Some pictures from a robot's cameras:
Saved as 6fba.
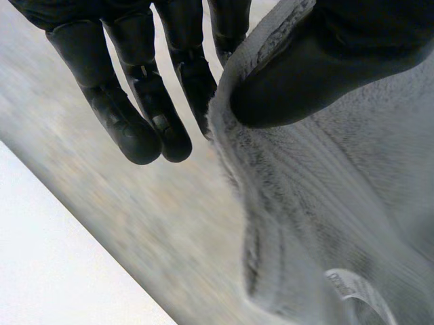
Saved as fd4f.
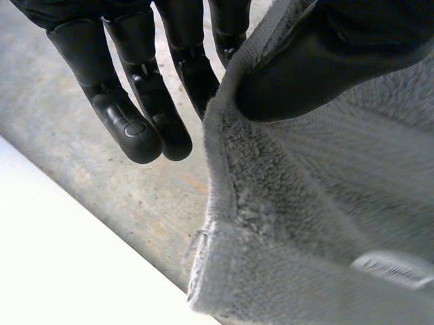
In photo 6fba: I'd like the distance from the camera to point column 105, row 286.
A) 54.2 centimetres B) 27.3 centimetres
A) 54.2 centimetres
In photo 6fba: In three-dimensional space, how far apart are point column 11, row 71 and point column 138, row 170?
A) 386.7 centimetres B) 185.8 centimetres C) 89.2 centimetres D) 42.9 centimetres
D) 42.9 centimetres
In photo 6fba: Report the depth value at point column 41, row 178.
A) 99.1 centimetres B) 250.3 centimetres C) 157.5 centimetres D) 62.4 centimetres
D) 62.4 centimetres
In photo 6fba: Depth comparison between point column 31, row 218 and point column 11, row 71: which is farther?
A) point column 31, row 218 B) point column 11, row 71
B) point column 11, row 71
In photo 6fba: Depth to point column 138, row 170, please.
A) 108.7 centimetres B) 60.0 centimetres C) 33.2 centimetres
B) 60.0 centimetres
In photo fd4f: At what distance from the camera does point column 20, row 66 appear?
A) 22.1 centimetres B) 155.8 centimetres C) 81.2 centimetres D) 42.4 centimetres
C) 81.2 centimetres
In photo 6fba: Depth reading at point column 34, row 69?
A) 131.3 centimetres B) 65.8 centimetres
B) 65.8 centimetres
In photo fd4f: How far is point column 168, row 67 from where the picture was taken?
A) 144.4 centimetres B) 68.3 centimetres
B) 68.3 centimetres
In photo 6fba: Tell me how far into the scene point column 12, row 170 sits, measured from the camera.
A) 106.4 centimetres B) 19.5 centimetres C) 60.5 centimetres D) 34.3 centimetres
C) 60.5 centimetres
